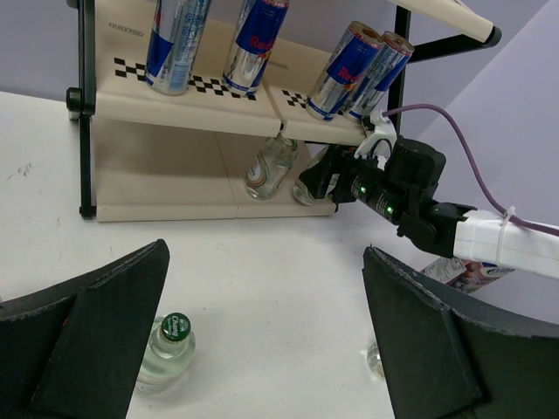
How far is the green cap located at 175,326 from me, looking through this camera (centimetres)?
The depth is 31.2 centimetres.

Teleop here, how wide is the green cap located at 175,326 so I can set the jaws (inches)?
Looks like 1.0 inches.

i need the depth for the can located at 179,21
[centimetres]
About 35.4 centimetres from the camera.

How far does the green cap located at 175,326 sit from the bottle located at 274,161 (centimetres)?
Straight line: 34.0 centimetres.

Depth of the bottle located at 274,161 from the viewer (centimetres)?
I'd estimate 58.0 centimetres.

